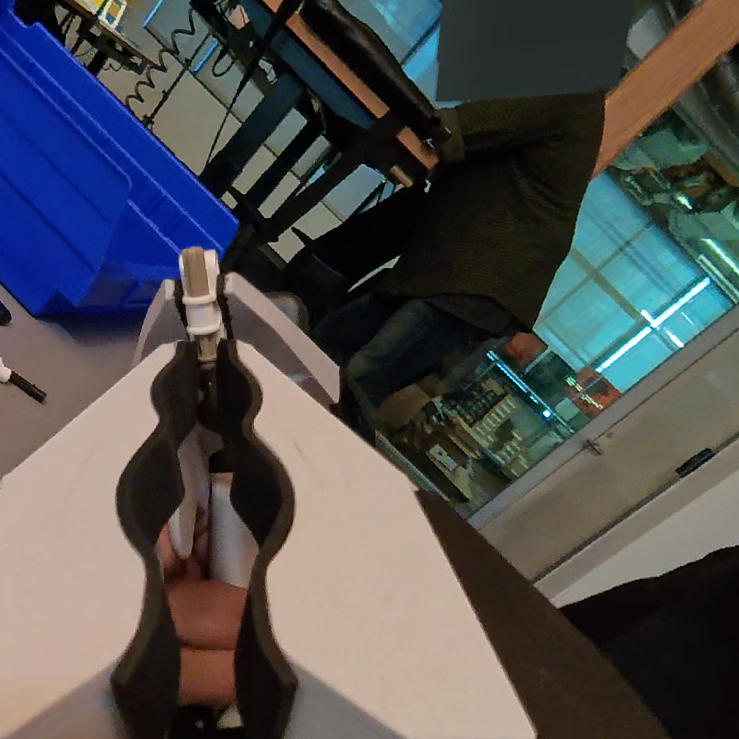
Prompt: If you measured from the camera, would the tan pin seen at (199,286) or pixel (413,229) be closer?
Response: The tan pin seen at (199,286).

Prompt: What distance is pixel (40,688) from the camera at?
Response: Roughly 2.4 inches.

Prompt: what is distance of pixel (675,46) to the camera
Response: Roughly 109.0 inches.

